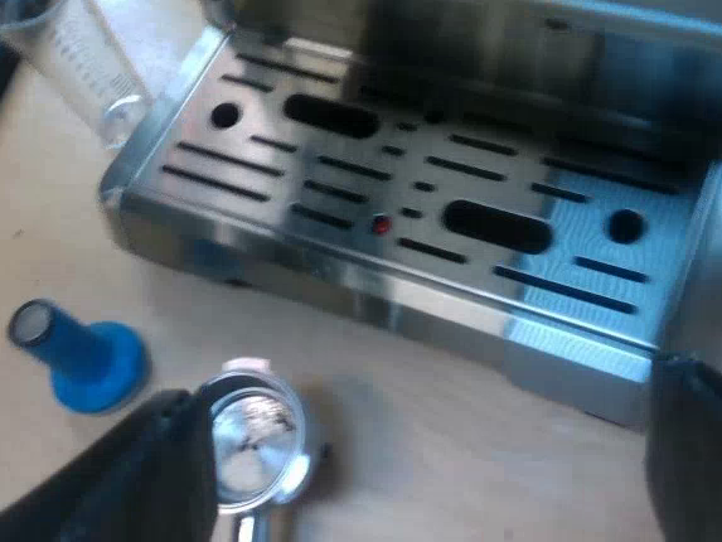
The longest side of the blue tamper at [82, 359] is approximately 7.6 cm.
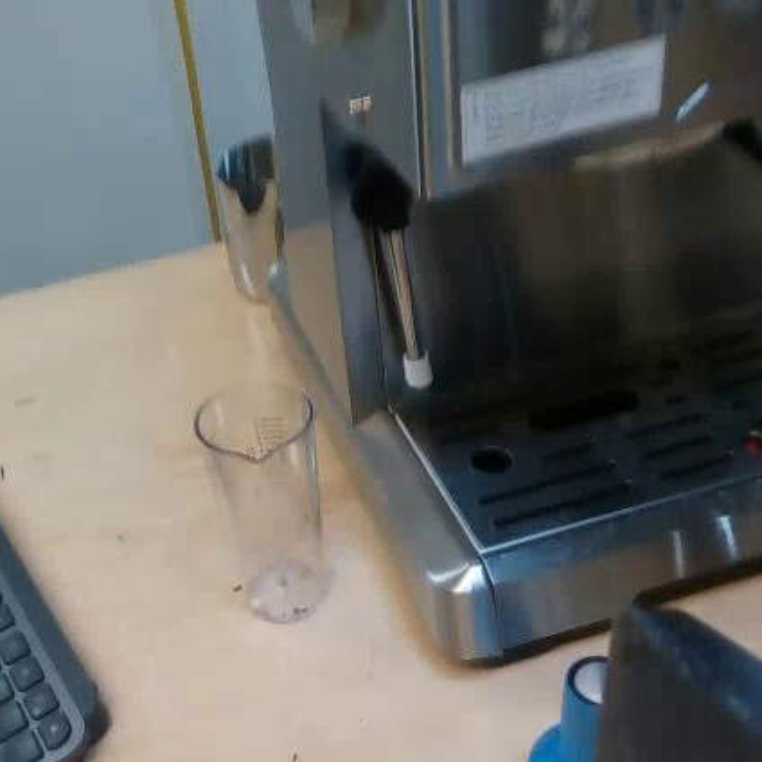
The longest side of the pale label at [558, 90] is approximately 6.9 cm.
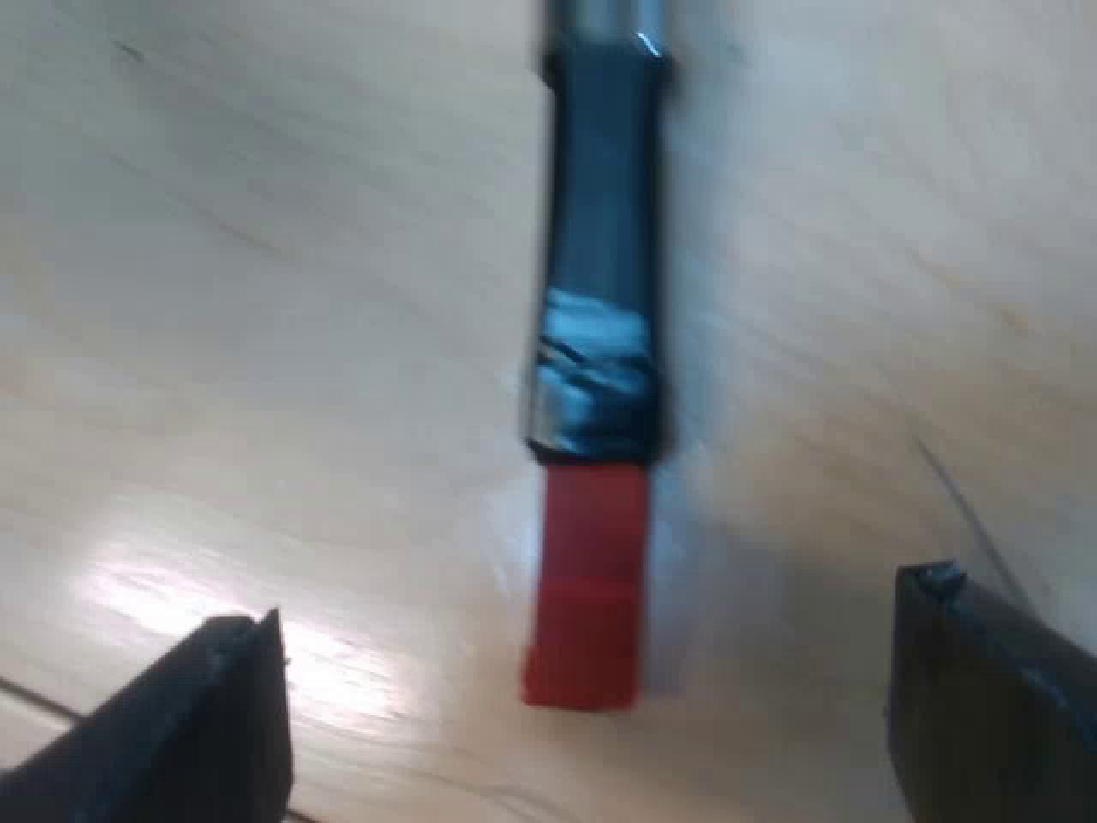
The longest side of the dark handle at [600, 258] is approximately 7.2 cm.
